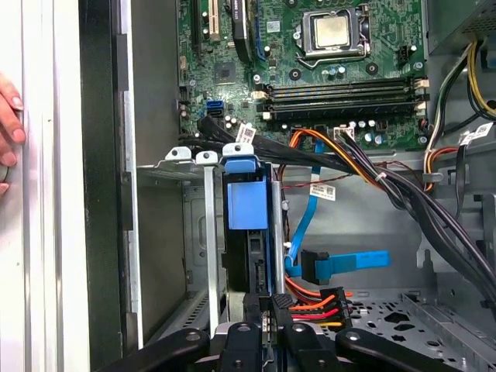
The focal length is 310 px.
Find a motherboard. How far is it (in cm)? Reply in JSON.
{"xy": [276, 66], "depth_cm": 31.4}
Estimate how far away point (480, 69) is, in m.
0.30
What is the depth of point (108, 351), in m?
0.16
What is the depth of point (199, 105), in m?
0.32
